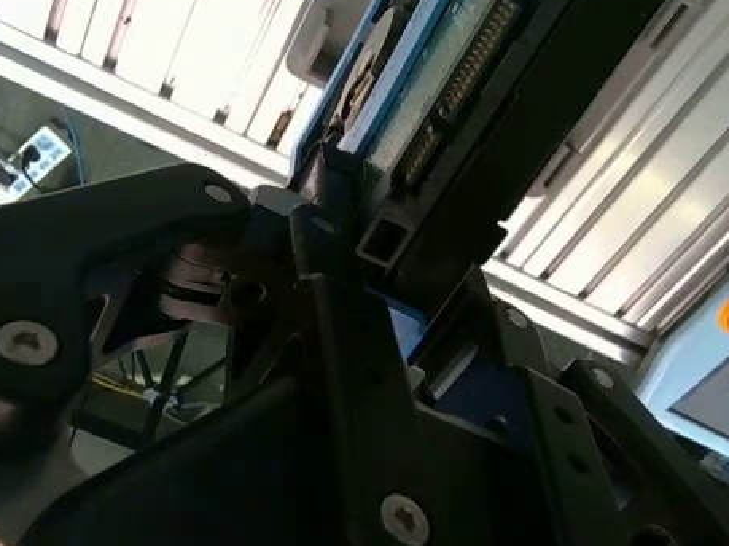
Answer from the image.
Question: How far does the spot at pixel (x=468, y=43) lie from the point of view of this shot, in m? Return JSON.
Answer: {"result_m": 0.113}

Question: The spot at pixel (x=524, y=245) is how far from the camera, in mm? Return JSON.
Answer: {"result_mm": 498}

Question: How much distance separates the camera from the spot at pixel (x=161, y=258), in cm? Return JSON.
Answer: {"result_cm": 9.9}

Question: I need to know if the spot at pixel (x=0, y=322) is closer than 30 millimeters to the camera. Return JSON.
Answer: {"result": false}

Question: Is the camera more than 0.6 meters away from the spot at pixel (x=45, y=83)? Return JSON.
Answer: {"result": false}

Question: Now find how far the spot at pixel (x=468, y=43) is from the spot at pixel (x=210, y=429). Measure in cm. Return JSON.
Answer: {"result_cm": 8.1}

